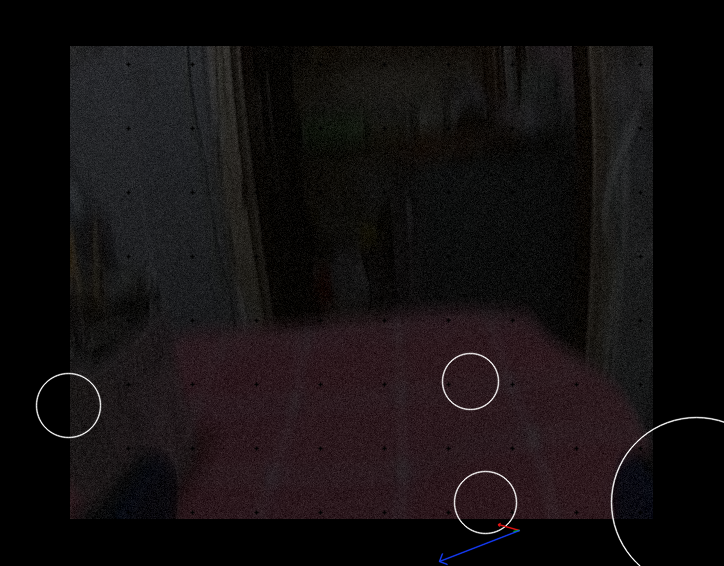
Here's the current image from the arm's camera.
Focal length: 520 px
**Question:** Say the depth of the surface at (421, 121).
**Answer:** 6.7 feet

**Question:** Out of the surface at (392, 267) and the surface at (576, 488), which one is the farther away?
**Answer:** the surface at (392, 267)

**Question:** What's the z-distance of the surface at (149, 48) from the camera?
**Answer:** 2.7 feet

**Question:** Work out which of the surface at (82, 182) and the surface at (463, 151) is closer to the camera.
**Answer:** the surface at (82, 182)

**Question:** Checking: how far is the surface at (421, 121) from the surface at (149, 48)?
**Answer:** 4.5 feet

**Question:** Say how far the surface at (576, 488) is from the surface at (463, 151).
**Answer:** 3.5 feet

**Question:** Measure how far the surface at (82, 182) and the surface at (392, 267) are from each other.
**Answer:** 4.1 feet

